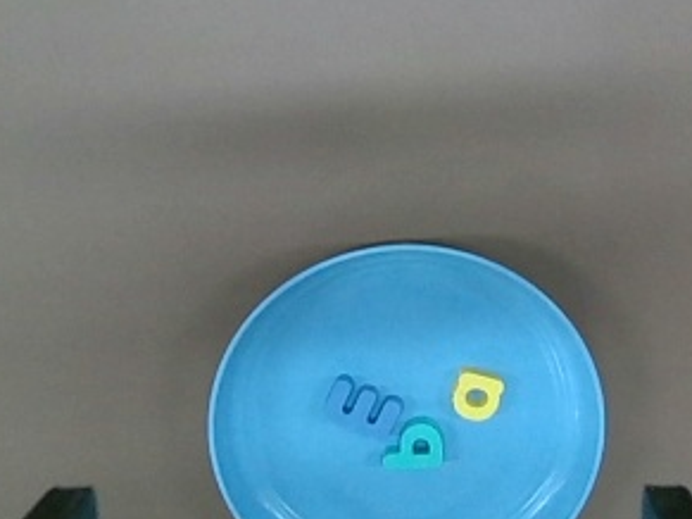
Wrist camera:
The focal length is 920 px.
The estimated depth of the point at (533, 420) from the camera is 483 mm.
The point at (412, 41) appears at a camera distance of 437 mm.
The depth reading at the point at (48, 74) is 452 mm.
